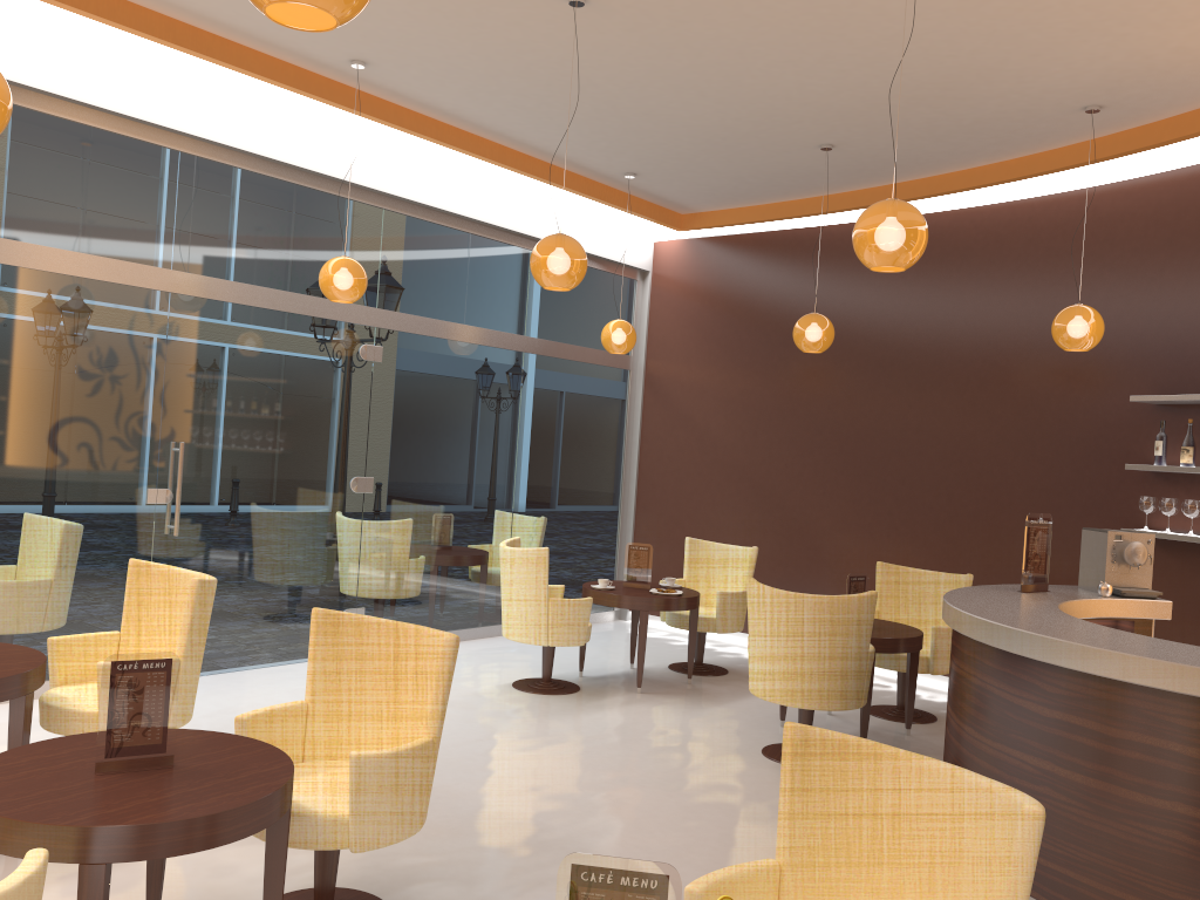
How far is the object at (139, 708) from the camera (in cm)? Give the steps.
Opposite edges: (134, 659), (134, 770)
True size ≈ 31.9 cm
Size in the image = 770 − 659 = 111 px
Focal length ≈ 1040 px
Distance from the camera = focal length × true size ÷ size in the image = 1040 × 31.9 ÷ 111 = 298.9 cm
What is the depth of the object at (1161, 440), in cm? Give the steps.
Opposite edges: (1162, 421), (1161, 466)
True size ≈ 28.8 cm
Size in the image = √((1162 − 1161)² + (466 − 421)²) = 45 px
Distance from the camera = focal length × true size ÷ size in the image = 1040 × 28.8 ÷ 45 = 665.6 cm
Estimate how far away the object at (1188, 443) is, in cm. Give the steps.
Opposite edges: (1188, 419), (1188, 467)
True size ≈ 30.6 cm
Size in the image = 467 − 419 = 48 px
Distance from the camera = focal length × true size ÷ size in the image = 1040 × 30.6 ÷ 48 = 663.0 cm
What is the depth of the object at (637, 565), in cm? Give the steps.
Opposite edges: (640, 543), (638, 582)
True size ≈ 29.5 cm
Size in the image = √((640 − 638)² + (582 − 543)²) = 39 px
Distance from the camera = focal length × true size ÷ size in the image = 1040 × 29.5 ÷ 39 = 786.7 cm
